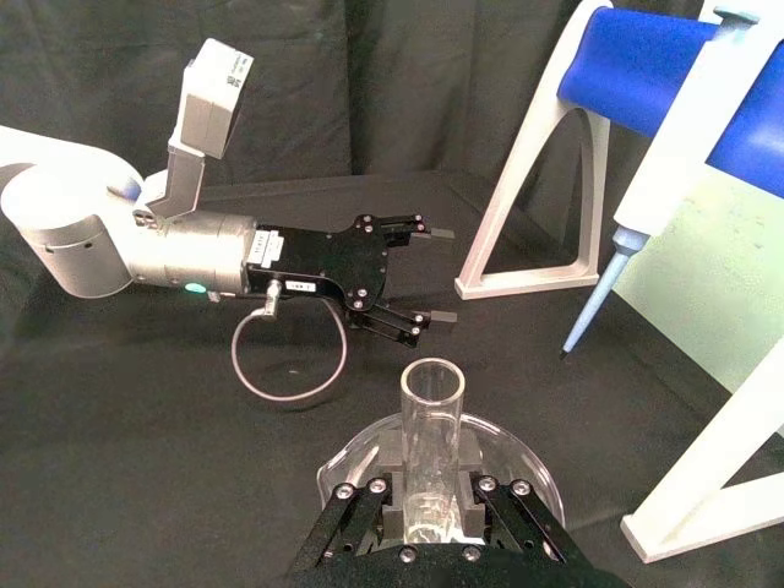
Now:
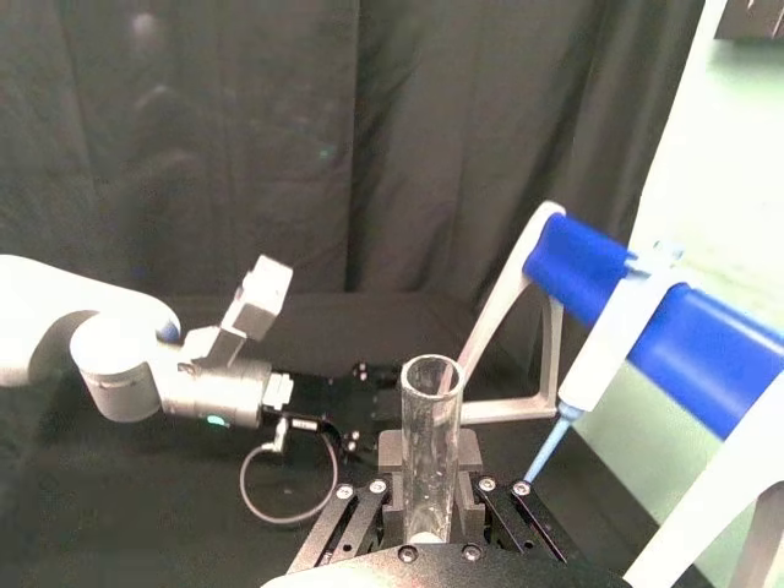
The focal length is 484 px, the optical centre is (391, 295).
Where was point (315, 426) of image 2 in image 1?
[314, 288]
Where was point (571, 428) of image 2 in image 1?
[614, 292]
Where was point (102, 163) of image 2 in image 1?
[50, 29]
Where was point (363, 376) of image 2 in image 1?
[368, 229]
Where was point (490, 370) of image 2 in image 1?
[517, 242]
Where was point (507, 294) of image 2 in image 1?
[538, 133]
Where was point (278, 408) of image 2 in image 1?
[266, 266]
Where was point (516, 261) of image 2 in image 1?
[548, 88]
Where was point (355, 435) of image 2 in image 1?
[362, 293]
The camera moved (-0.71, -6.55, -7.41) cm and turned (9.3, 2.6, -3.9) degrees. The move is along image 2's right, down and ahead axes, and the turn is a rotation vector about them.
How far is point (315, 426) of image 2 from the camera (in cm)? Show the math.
In image 1: (314, 288)
Lens distortion: small
Without the rotation = (314, 288) rotated by (-9.3, -2.6, 3.9) degrees = (288, 361)
Shift in y = 361 − 426 = -65 px
Pixels from centre = 361 − 295 = 66 px
Depth = (focal length × move down − pixels from centre × move ahead) ÷ shift = (484 × (-6.55) − 66 × (-7.41)) ÷ (-65) = (-3170.2 − (-489.06)) ÷ (-65) = -2681.14 ÷ (-65) = 41.2 cm
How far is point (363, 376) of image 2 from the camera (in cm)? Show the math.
In image 1: (368, 229)
Lens distortion: small
Without the rotation = (368, 229) rotated by (-9.3, -2.6, 3.9) degrees = (348, 306)
Shift in y = 306 − 376 = -70 px
Pixels from centre = 306 − 295 = 11 px
Depth = (focal length × move down − pixels from centre × move ahead) ÷ shift = (484 × (-6.55) − 11 × (-7.41)) ÷ (-70) = (-3170.2 − (-81.51)) ÷ (-70) = -3088.69 ÷ (-70) = 44.1 cm
